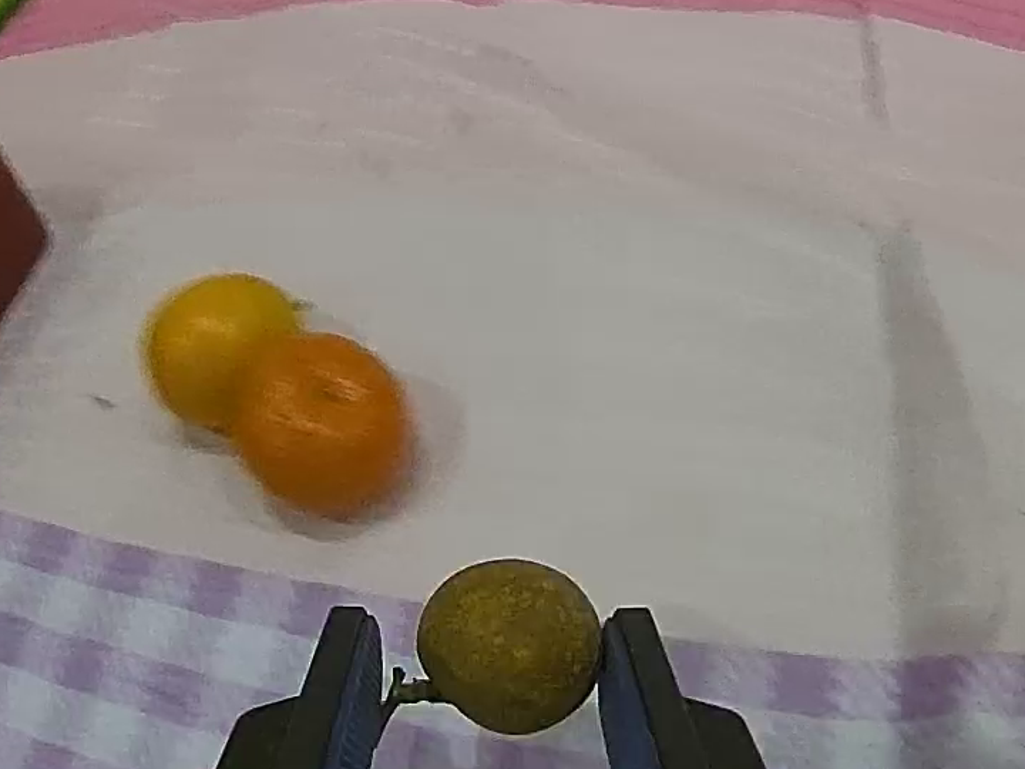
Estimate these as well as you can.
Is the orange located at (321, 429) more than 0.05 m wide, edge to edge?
No
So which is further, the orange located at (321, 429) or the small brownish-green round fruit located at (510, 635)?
orange
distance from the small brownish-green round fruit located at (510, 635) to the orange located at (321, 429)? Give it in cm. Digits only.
7.5
